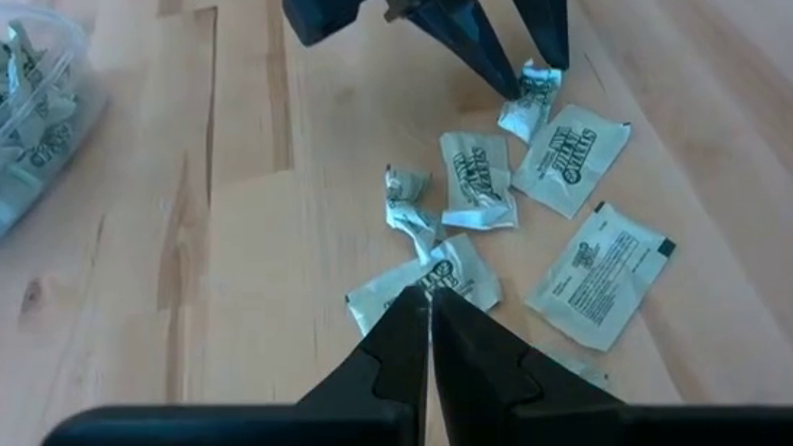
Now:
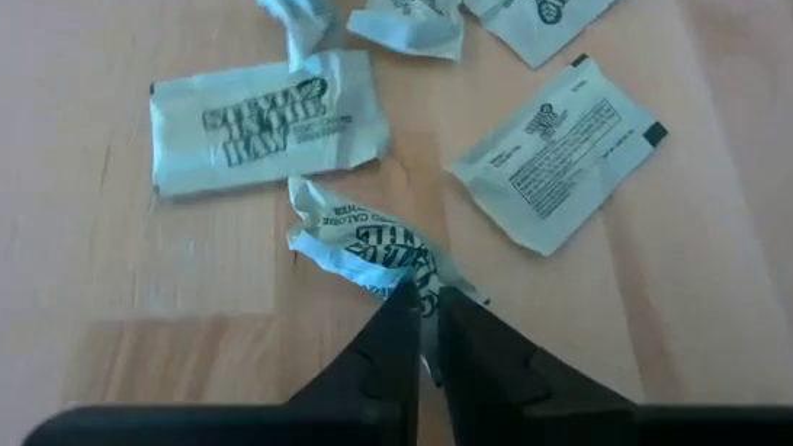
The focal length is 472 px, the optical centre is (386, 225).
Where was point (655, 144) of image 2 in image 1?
[668, 255]
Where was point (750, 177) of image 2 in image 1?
[750, 264]
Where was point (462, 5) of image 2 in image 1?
[511, 186]
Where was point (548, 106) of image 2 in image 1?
[584, 244]
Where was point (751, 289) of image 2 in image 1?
[769, 349]
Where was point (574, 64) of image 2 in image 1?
[596, 210]
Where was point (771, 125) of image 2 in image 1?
[759, 220]
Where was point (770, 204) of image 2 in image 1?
[771, 281]
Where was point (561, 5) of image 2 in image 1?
[578, 168]
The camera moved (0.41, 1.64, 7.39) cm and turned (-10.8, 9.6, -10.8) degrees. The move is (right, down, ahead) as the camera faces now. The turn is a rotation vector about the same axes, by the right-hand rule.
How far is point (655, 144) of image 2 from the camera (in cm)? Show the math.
Match in image 1: (668, 255)
Lens distortion: small
With the camera's turn undone = (668, 255) rotated by (10.8, -9.6, 10.8) degrees = (568, 208)
Parallax in x = 568 − 655 = -87 px
Pixels from centre = 568 − 386 = 182 px
Depth = (focal length × move right − pixels from centre × move ahead) ÷ parallax = (472 × 0.41 − 182 × 7.39) ÷ (-87) = (193.52 − 1344.98) ÷ (-87) = -1151.46 ÷ (-87) = 13.2 cm
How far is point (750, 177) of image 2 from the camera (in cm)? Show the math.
Match in image 1: (750, 264)
Lens distortion: small
With the camera's turn undone = (750, 264) rotated by (10.8, -9.6, 10.8) degrees = (631, 229)
Parallax in x = 631 − 750 = -119 px
Pixels from centre = 631 − 386 = 245 px
Depth = (focal length × move right − pixels from centre × move ahead) ÷ parallax = (472 × 0.41 − 245 × 7.39) ÷ (-119) = (193.52 − 1810.55) ÷ (-119) = -1617.03 ÷ (-119) = 13.6 cm
